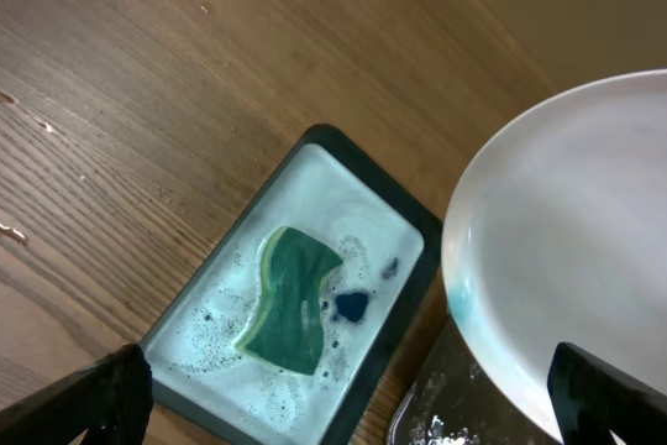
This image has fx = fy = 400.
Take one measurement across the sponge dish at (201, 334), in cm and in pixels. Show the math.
Physical span ≈ 20.2 cm
Edge pixels: (219, 243), (383, 372)
Span in the image = √((383 - 219)² + (372 - 243)²) = 209 px
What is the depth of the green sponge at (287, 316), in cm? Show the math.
Physical span ≈ 11.9 cm
Edge pixels: (274, 365), (311, 236)
Span in the image = √((311 - 274)² + (365 - 236)²) = 134 px
Depth = focal length · physical span / span in the image = 400 · 11.9 / 134 = 35.5 cm
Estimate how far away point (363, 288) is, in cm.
40.3
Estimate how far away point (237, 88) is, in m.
0.386
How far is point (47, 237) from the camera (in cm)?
29.9
